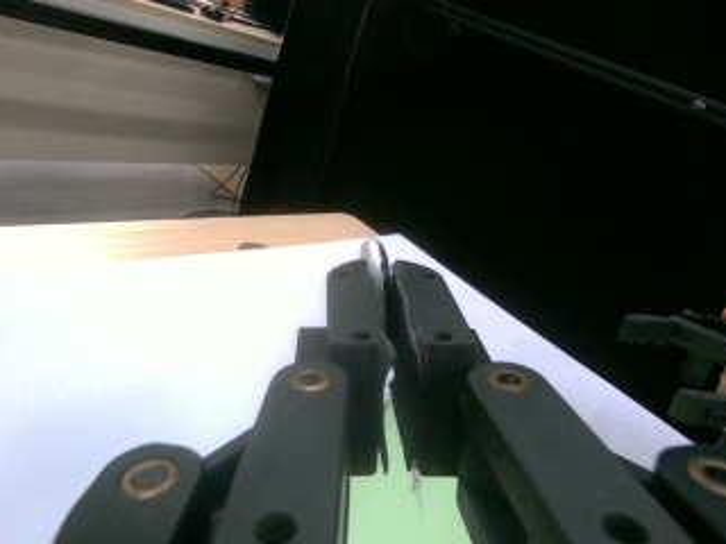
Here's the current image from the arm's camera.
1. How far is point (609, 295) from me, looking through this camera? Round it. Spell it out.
Forty-seven inches.
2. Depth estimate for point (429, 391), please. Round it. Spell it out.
Three inches.
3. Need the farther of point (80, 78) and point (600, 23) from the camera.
Point (80, 78).
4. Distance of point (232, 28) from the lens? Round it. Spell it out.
Sixty-two inches.
